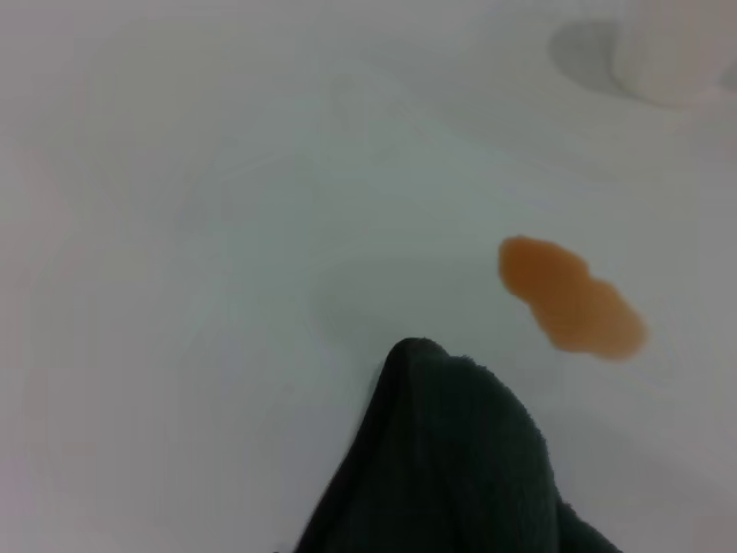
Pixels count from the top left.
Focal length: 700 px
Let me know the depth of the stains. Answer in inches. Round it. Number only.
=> 11
